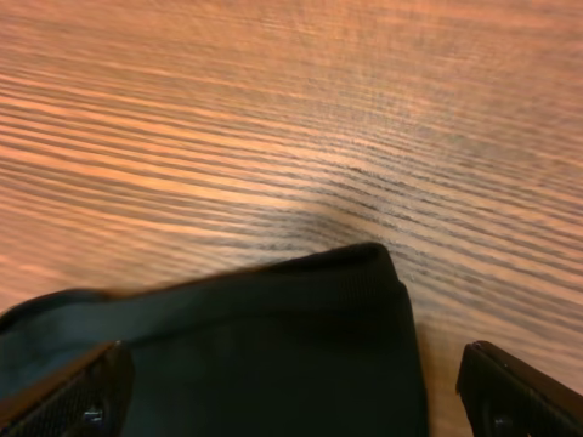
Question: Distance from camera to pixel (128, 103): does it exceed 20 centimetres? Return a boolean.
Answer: False

